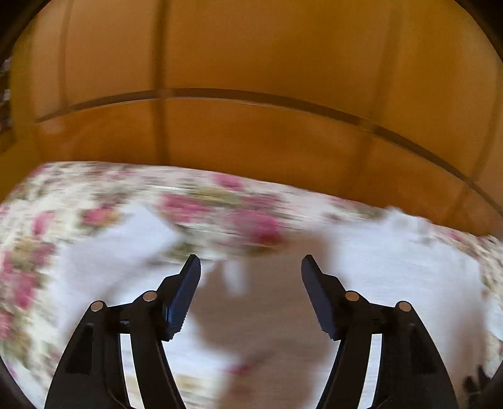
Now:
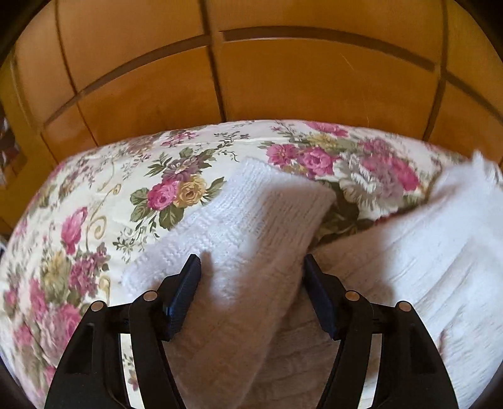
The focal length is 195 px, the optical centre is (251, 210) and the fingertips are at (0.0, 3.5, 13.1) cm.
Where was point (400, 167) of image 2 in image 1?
[264, 223]
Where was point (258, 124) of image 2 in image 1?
[180, 172]
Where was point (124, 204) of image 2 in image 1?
[74, 216]
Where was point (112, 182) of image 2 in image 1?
[72, 197]
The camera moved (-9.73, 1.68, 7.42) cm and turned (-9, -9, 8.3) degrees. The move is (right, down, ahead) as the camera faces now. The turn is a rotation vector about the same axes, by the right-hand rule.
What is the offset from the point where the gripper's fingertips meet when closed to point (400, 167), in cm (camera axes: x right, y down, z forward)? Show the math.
In image 1: (264, 223)
Lens distortion: too large to triangulate
Estimated depth ≈ 15.4 cm
Right of the camera ≈ 15.3 cm
Down from the camera ≈ -4.5 cm
From the fingertips = (right, down, depth) - fingertips = (15.3, -4.5, 15.4) - (0.0, 3.5, 13.1) = (15.3, -8.0, 2.3) cm
Between the fingers? no
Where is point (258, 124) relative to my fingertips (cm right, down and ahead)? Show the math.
In image 1: (180, 172)
Lens distortion: too large to triangulate
Estimated depth ≈ 23.3 cm
Right of the camera ≈ 0.9 cm
Down from the camera ≈ -11.1 cm
From the fingertips = (right, down, depth) - fingertips = (0.9, -11.1, 23.3) - (0.0, 3.5, 13.1) = (0.9, -14.6, 10.2) cm
Between the fingers? no
